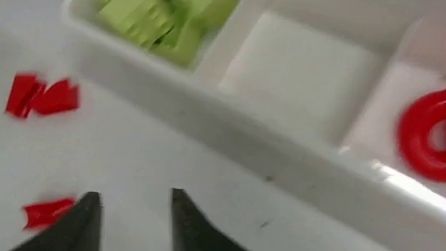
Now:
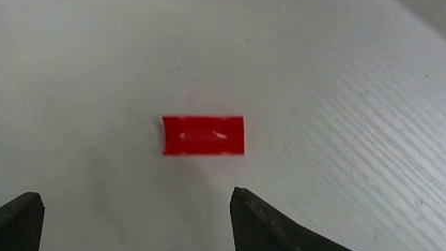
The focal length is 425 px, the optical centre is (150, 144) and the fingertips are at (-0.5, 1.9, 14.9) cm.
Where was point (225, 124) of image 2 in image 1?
[60, 204]
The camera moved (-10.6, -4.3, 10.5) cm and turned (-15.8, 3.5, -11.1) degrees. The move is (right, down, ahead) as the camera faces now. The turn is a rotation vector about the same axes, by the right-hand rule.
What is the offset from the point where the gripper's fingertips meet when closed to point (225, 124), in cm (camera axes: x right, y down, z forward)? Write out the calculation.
Same point in image 1: (60, 204)
Lens distortion: small
Without the rotation = (60, 204) rotated by (15.8, -3.5, 11.1) degrees = (33, 65)
Shift in x = 33 - 225 = -192 px
Pixels from centre = 33 - 150 = -117 px
Depth = (focal length * move right - pixels from centre * move ahead) / shift = (425 * (-10.6) - (-117) * 10.5) / (-192) = (-4505 - (-1228.5)) / (-192) = -3276.5 / (-192) = 17.1 cm
Right of the camera = (x - centre x) * depth / focal length = (225 - 150) * 17.1 / 425 = 3.0 cm
Down from the camera = (y - centre y) * depth / focal length = (124 - 144) * 17.1 / 425 = -0.8 cm
Offset = (right, down, depth) - fingertips = (3.0, -0.8, 17.1) - (-0.5, 1.9, 14.9) = (3.5, -2.7, 2.2) cm
Between the fingers? no
